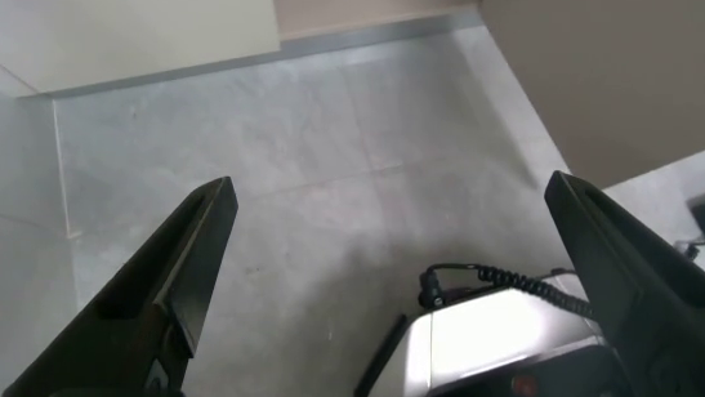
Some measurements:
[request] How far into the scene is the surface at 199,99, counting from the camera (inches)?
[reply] 29.5
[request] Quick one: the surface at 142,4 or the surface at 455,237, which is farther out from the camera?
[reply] surface at 455,237
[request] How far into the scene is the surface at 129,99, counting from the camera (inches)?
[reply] 28.8
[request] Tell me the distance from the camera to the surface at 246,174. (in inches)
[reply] 28.8
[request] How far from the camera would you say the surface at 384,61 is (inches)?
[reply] 31.9
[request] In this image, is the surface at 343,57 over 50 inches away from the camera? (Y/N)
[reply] N
